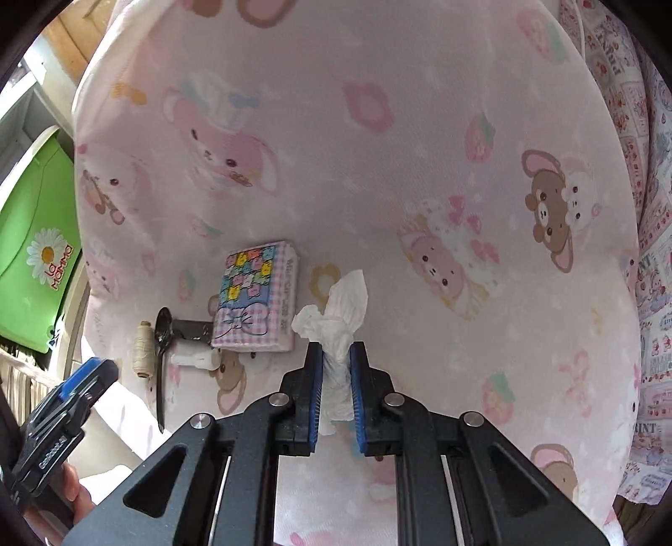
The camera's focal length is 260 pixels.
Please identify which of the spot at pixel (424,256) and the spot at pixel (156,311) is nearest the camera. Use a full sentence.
Between the spot at pixel (424,256) and the spot at pixel (156,311), the one closer to the camera is the spot at pixel (424,256).
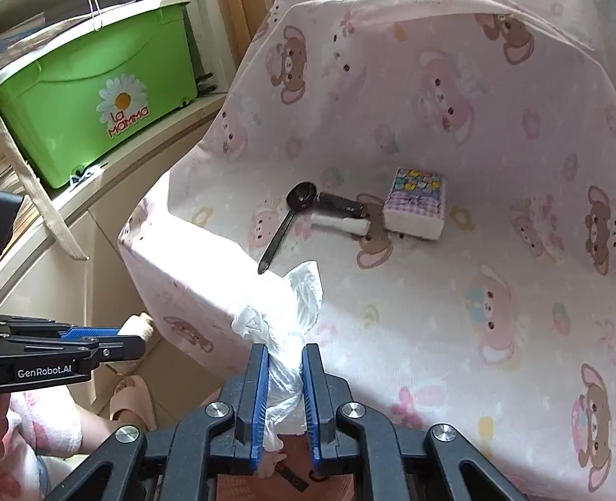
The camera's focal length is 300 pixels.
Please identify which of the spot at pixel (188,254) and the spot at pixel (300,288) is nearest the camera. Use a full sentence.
Between the spot at pixel (188,254) and the spot at pixel (300,288), the one closer to the camera is the spot at pixel (300,288).
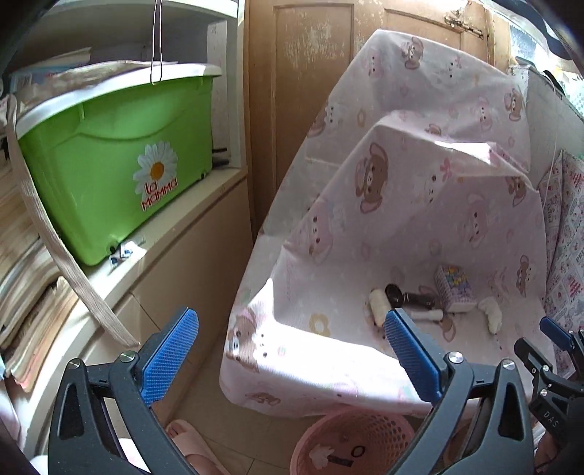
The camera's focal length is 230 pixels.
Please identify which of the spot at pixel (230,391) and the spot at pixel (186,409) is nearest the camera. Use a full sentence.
Between the spot at pixel (230,391) and the spot at pixel (186,409), the one closer to the camera is the spot at pixel (230,391).
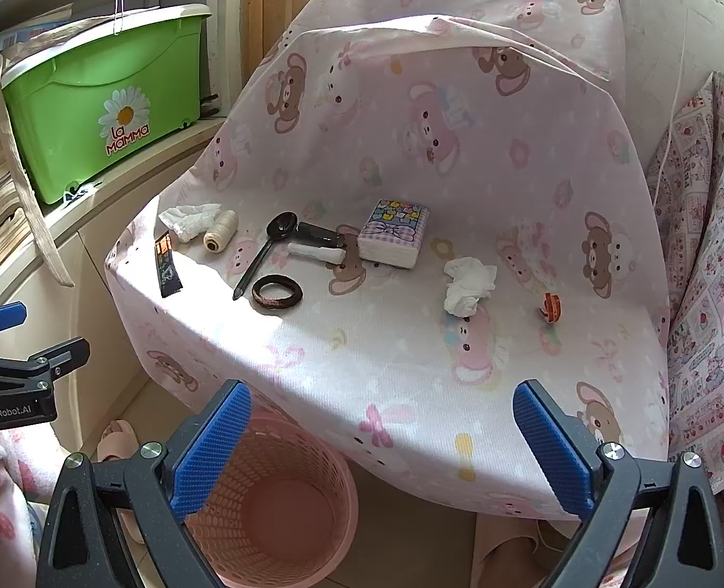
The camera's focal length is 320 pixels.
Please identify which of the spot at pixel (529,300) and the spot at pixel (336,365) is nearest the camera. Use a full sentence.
Between the spot at pixel (529,300) and the spot at pixel (336,365), the one closer to the camera is the spot at pixel (336,365).
